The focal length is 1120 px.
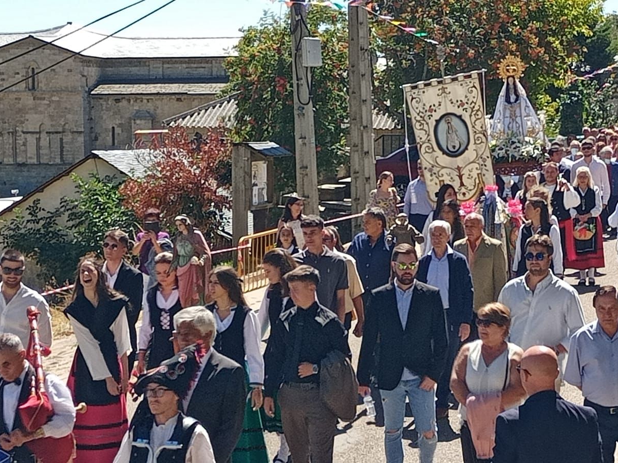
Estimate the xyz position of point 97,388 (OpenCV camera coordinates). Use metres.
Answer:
(-1.48, 1.10, 7.88)

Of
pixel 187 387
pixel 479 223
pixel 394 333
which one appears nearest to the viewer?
pixel 187 387

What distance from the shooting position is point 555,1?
33249 millimetres

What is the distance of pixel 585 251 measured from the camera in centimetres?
1449

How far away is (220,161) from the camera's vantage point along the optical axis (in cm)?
2322

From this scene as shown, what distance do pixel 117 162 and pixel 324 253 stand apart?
19848 millimetres

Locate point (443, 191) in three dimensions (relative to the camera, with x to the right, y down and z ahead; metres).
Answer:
(1.40, -0.41, 11.67)

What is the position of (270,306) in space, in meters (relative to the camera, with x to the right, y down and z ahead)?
(-0.28, 0.54, 8.17)

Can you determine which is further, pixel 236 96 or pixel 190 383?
pixel 236 96

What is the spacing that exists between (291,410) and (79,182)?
2210 centimetres

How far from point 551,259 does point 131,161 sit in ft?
72.1

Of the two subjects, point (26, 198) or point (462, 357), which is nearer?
point (462, 357)

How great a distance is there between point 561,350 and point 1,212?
88.6ft

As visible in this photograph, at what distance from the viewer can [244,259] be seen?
1681cm

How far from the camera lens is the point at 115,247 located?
928cm

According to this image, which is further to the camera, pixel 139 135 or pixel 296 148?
pixel 139 135

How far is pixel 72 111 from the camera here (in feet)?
259

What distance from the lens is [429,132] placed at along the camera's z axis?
14118mm

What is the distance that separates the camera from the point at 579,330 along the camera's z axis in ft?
22.6

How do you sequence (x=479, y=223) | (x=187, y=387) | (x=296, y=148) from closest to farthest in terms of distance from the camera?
(x=187, y=387), (x=479, y=223), (x=296, y=148)

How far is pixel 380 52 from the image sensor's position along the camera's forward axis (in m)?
33.5

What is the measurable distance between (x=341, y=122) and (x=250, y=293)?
42.4 ft

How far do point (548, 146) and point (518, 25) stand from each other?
13.0m
